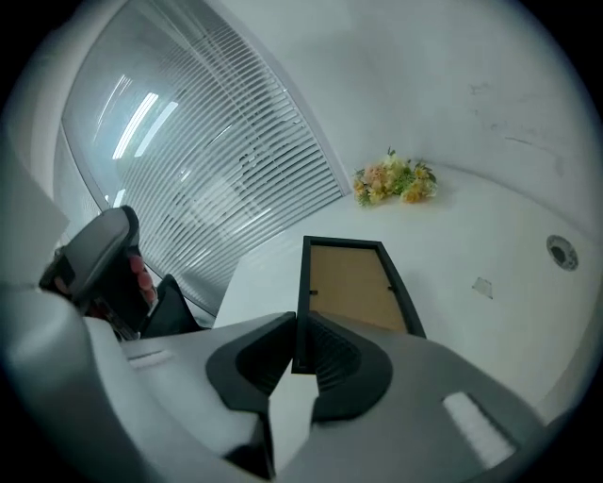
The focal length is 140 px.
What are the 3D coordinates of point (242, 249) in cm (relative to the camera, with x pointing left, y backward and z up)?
(26.4, -61.5, -4.2)

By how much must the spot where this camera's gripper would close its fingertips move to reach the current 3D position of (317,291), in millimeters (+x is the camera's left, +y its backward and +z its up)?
(-21, -12, 9)

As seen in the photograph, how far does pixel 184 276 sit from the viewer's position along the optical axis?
69.0 cm

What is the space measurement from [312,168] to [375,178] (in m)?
0.231

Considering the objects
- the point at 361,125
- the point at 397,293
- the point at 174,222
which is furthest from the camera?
the point at 174,222

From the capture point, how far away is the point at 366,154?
0.427 m

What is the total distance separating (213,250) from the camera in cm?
61.5

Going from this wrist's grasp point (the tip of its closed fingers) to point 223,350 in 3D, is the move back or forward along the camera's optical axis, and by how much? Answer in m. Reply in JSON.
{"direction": "back", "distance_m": 0.057}

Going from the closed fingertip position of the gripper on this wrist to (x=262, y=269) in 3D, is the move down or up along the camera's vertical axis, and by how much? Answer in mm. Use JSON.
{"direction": "down", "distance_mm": 37}

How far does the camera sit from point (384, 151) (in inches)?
16.36

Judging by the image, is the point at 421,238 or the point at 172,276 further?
the point at 172,276

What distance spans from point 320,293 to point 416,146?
2.089 feet

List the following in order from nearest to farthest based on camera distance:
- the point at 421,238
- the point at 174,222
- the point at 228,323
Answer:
the point at 421,238 → the point at 228,323 → the point at 174,222

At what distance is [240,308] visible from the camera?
1.116 ft

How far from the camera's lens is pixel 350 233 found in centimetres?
32.2

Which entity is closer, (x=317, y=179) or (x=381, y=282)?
(x=381, y=282)

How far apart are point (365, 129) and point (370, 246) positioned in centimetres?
47.8

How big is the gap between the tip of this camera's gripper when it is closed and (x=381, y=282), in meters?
0.085

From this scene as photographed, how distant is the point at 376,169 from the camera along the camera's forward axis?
0.325 meters

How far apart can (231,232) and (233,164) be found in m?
0.276

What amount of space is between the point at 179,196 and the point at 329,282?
2.204 ft

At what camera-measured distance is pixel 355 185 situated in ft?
1.305

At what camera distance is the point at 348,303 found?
112mm

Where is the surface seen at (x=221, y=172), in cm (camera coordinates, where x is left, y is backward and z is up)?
(29.0, -45.4, 24.9)

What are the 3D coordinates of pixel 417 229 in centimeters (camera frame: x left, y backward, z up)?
(-21.3, -21.7, 1.9)

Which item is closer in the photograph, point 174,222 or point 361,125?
point 361,125

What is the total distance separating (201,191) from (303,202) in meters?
0.408
